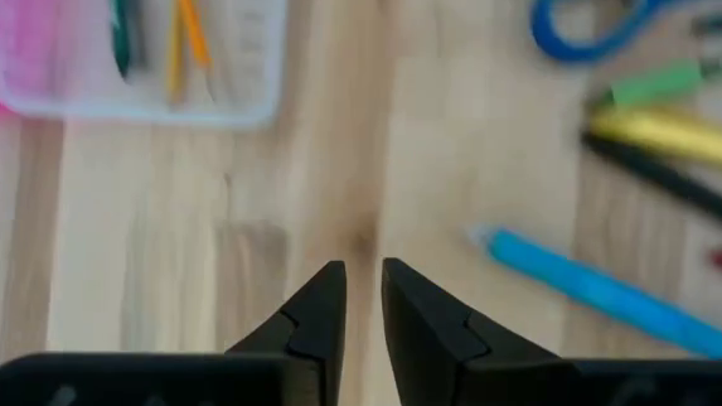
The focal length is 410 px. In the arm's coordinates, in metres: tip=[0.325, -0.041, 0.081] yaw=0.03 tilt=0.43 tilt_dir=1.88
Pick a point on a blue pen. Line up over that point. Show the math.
Blue pen: pixel (604, 291)
Where the gripper would land: (372, 260)
Offset right in the picture ≈ 0.099 m
Offset up in the picture ≈ -0.012 m
Picture right, in the arm's axes = (cos(yaw), sin(yaw)) = (cos(0.03), sin(0.03)) = (1.000, 0.030)
Picture up, in the arm's axes = (-sin(yaw), cos(yaw)) = (-0.030, 1.000)
Move = offset right × picture right + offset up × picture up = 0.099 × (1.000, 0.030) + (-0.012) × (-0.030, 1.000) = (0.099, -0.009) m
Goal = tip + move = (0.325, -0.041) + (0.099, -0.009) = (0.424, -0.050) m
Length of the move = √(0.099² + (-0.009)²) = 0.099 m
Lined up before moving (within 0.02 m)? 0.099 ≥ 0.02, so no
